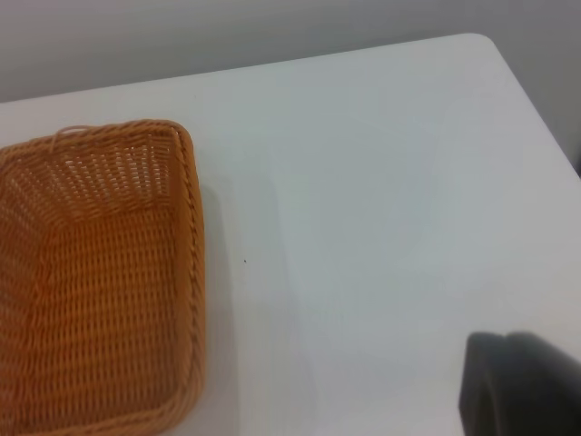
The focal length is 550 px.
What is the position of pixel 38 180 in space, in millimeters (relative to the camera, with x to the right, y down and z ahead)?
(-217, -37, 491)

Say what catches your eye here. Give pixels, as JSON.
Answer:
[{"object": "brown basket", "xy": [95, 282]}]

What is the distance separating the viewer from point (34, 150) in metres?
0.472

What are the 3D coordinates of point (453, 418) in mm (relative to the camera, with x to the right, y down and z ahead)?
(117, 136, 388)

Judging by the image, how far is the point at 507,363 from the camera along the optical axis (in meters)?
0.107

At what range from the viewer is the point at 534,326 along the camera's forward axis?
427 mm

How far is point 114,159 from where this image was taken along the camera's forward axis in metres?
0.495

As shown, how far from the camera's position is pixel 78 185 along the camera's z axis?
505mm

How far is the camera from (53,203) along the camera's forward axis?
51.0 centimetres

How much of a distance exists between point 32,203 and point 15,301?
93mm

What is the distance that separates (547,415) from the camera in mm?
91

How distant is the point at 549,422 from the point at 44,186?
0.486 m

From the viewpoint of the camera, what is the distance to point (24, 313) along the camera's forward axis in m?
0.459
